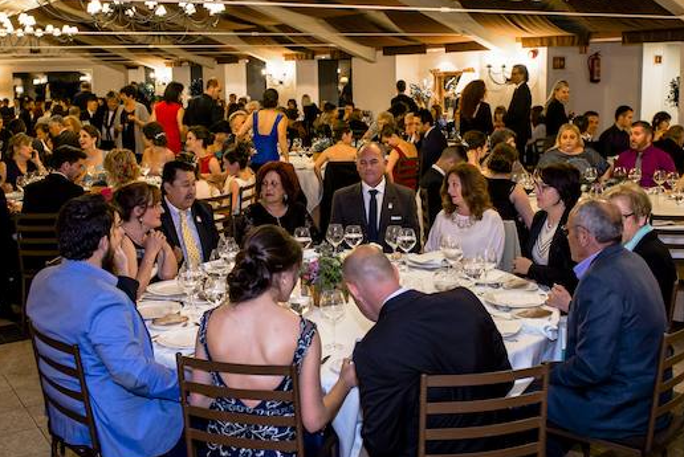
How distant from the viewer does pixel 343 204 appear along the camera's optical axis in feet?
17.0

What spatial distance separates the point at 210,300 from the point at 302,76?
18444 mm

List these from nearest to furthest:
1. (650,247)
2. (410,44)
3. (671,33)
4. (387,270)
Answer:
(387,270) < (650,247) < (671,33) < (410,44)

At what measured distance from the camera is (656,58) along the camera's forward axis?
1341 cm

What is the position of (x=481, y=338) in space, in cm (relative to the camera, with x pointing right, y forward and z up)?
(47, 268, -37)

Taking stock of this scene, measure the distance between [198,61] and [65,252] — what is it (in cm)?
2296

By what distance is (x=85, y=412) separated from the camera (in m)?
2.95

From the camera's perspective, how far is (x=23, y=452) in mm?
4003

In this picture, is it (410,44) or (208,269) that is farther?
(410,44)

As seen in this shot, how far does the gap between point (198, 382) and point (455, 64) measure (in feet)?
47.6

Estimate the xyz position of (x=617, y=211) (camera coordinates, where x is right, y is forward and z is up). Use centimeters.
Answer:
(110, 318, 7)

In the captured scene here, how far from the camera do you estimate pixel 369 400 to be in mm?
2645

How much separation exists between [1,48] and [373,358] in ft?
71.2

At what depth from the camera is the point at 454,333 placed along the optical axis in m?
2.62

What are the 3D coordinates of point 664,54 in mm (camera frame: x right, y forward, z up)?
(5740, 13980, 3099)

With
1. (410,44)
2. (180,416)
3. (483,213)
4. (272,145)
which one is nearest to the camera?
(180,416)

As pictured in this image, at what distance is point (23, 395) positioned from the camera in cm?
468

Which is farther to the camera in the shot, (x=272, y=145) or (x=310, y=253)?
(x=272, y=145)

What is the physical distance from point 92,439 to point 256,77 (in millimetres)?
23036

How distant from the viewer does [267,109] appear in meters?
9.10

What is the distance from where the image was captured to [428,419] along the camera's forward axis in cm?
265

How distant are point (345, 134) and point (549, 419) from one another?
528 cm

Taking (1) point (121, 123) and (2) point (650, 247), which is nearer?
(2) point (650, 247)
